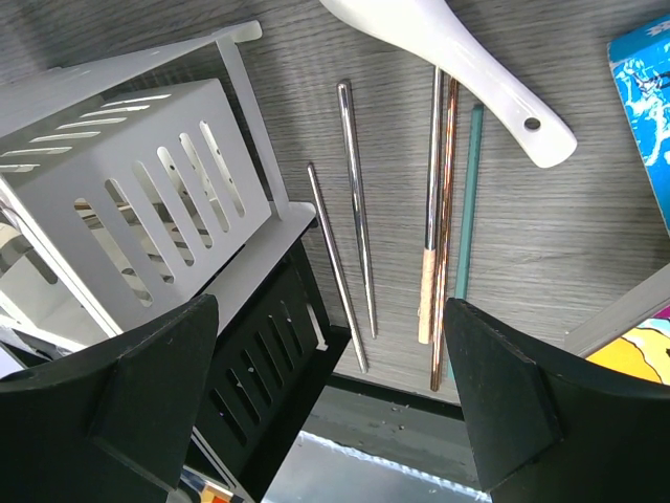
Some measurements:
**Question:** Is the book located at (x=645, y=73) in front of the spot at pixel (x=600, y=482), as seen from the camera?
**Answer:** nope

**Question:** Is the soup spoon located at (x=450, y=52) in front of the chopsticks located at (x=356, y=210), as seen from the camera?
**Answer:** yep

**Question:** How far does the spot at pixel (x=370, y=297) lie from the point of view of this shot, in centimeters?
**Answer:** 27.2

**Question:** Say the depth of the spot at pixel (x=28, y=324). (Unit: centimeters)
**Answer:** 19.8

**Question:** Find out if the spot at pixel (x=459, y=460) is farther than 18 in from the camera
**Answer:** nope

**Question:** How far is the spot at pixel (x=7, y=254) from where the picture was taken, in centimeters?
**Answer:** 12.5

